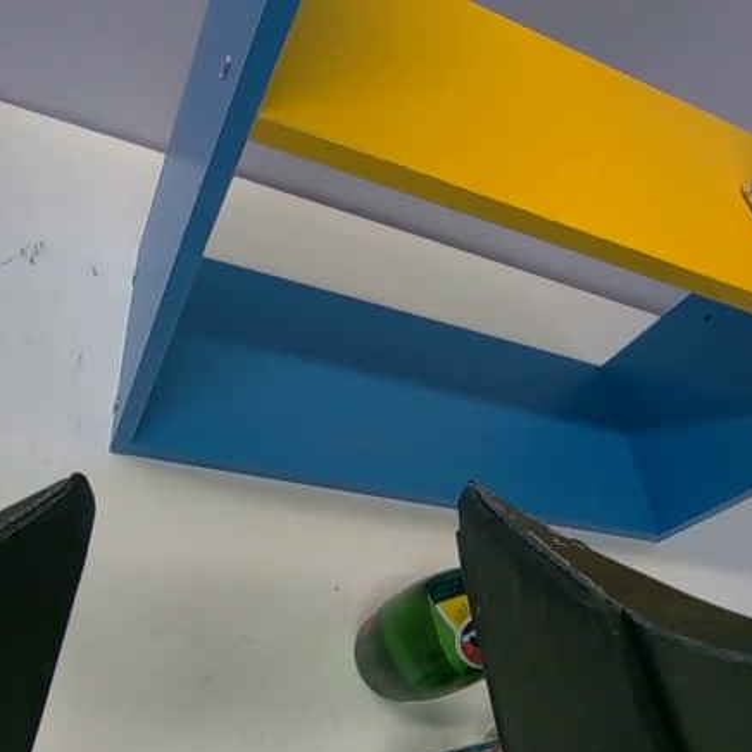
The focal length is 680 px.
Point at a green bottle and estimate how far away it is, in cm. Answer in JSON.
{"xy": [418, 654], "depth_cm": 39.0}
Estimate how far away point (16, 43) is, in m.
0.572
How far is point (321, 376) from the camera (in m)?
0.570
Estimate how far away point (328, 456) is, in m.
0.528
